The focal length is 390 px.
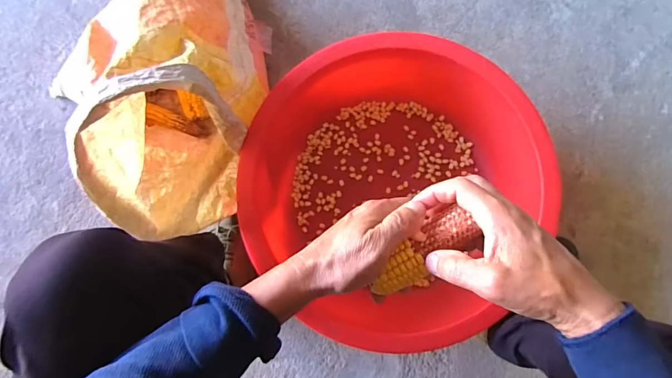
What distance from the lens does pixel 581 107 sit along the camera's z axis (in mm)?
780

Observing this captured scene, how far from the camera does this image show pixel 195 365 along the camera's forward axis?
0.28 meters

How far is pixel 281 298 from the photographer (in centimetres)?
30.1

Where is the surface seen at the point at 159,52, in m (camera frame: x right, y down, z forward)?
(-0.234, -0.181, 0.512)

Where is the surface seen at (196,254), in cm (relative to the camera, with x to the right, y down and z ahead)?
(-18.1, 8.5, 49.9)

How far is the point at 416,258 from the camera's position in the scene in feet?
1.06

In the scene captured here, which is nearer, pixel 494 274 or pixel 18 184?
pixel 494 274

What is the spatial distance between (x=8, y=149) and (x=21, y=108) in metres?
0.10

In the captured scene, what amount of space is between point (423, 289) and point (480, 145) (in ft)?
1.00

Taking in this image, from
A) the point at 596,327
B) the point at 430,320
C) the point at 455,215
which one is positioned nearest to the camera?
the point at 596,327

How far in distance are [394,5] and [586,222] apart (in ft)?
1.95

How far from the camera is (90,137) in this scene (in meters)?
0.46

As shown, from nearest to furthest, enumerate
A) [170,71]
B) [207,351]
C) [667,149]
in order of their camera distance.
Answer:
[207,351]
[170,71]
[667,149]

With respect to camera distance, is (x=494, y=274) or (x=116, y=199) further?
(x=116, y=199)

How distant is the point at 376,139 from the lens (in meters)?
0.78

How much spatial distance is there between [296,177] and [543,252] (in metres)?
0.56

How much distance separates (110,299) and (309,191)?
0.46m

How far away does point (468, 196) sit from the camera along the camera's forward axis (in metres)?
0.30

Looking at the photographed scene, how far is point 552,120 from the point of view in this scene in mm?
783

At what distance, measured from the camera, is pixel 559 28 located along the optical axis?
2.607 feet

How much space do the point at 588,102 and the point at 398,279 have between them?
692 millimetres

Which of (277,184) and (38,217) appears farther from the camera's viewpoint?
(38,217)

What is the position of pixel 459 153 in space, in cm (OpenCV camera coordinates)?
(25.0, -7.2, 77.6)
